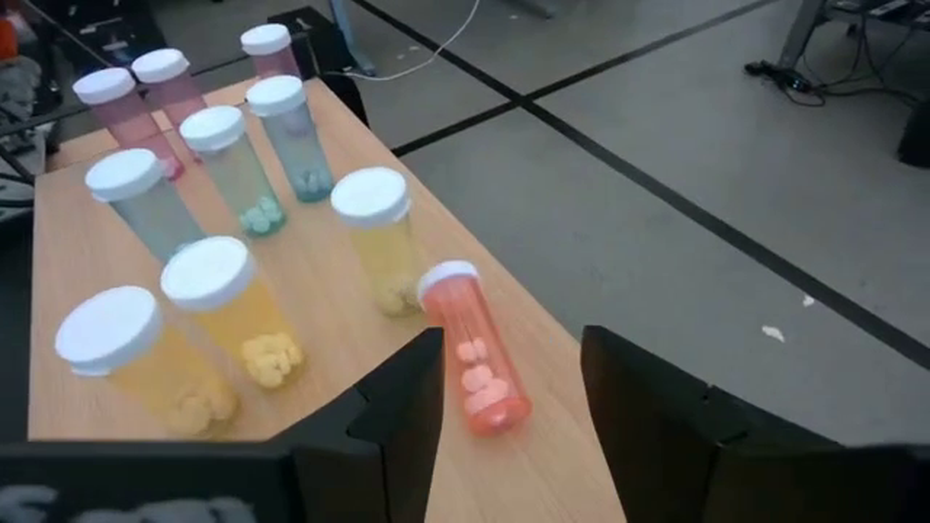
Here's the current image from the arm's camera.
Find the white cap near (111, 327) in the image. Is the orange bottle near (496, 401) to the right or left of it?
right
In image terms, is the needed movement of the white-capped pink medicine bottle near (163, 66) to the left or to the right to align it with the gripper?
right
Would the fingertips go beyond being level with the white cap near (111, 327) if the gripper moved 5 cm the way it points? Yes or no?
yes
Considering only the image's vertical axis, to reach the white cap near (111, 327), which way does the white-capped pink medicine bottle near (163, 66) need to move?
down
